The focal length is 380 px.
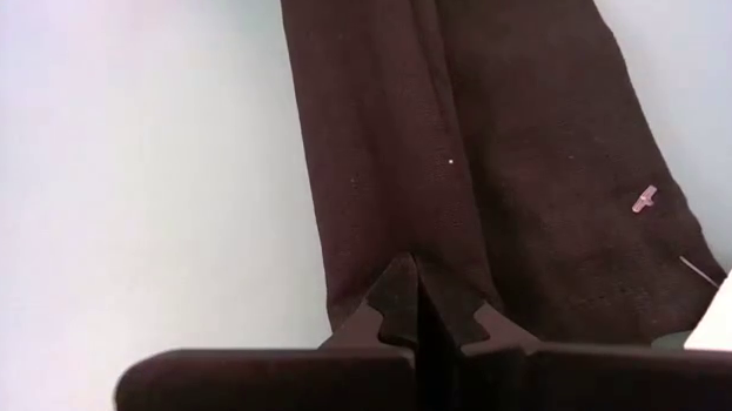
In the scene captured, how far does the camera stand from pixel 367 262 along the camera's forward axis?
108 millimetres

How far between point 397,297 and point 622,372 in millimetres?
46

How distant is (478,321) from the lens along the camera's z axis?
66mm

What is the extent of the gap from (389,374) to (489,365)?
0.082ft

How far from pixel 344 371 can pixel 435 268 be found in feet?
0.203

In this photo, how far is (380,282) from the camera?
0.273 ft

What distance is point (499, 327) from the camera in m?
0.064

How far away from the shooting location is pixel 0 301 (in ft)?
0.475

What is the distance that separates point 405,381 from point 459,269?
7.1 centimetres

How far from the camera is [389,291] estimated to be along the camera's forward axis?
7.8cm

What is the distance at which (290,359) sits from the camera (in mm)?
34

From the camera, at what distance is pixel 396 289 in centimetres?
8.0

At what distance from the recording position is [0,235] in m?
0.149

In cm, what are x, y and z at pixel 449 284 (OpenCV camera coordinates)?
(1.8, 1.7, 8.2)

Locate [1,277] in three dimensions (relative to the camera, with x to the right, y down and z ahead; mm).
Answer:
(-138, 27, 146)

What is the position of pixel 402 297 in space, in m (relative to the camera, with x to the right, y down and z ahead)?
(0.007, 0.019, 0.076)

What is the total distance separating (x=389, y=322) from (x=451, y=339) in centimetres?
1.1
